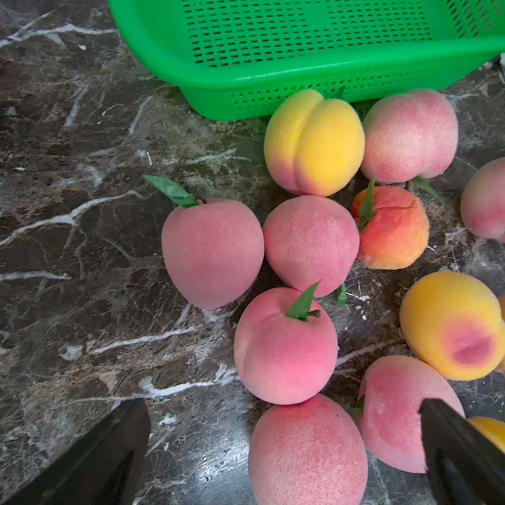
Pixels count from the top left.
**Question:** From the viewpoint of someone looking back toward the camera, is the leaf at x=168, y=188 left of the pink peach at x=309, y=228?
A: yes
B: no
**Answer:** B: no

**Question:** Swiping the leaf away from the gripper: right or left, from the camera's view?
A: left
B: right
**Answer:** A: left

